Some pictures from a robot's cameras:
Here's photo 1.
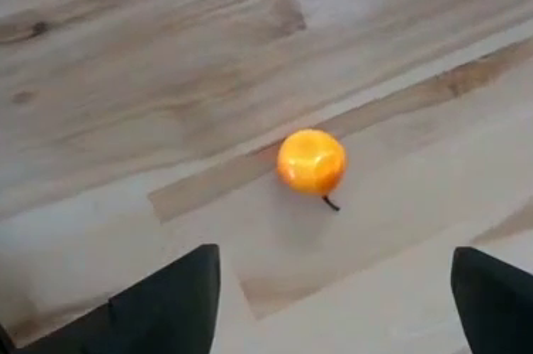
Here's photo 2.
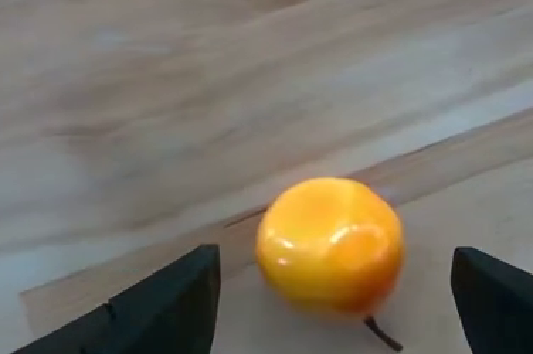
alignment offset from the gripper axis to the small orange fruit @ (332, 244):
2 mm to the left; 13 mm up
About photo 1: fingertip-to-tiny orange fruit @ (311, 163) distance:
101 mm
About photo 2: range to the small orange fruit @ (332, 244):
92 mm
